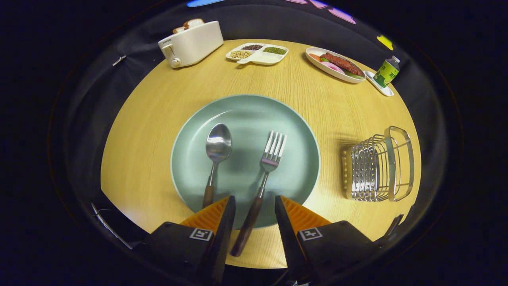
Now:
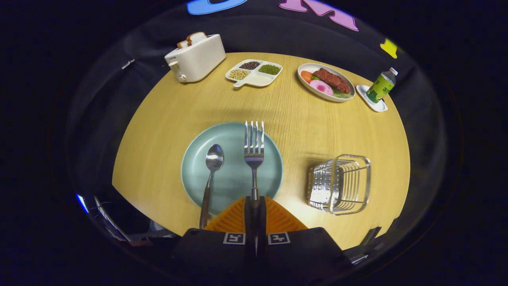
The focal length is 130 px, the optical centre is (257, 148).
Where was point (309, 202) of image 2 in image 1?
[349, 194]
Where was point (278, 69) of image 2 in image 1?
[283, 50]
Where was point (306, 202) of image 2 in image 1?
[343, 194]
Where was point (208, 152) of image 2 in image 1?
[209, 135]
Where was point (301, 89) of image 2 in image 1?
[313, 69]
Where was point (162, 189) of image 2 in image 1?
[150, 191]
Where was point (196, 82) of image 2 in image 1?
[191, 65]
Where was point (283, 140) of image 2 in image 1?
[306, 118]
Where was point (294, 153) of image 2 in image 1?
[322, 133]
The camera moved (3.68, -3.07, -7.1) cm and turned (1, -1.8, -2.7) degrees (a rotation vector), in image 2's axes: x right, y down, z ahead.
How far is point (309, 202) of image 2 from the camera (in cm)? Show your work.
In image 1: (349, 194)
Lens distortion: too large to triangulate
Estimated depth ≈ 20.6 cm
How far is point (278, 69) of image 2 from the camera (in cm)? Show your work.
In image 1: (283, 50)
Lens distortion: too large to triangulate
Estimated depth ≈ 35.5 cm
